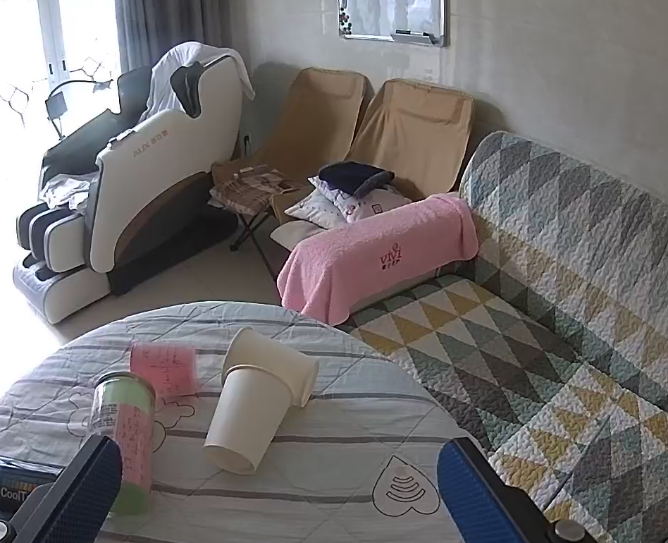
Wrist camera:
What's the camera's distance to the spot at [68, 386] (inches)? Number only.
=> 18
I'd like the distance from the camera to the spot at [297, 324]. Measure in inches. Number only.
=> 22
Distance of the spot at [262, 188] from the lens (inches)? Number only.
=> 74
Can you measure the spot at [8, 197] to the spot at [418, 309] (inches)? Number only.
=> 104
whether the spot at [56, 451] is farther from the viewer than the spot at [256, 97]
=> no
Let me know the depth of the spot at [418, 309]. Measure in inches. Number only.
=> 46
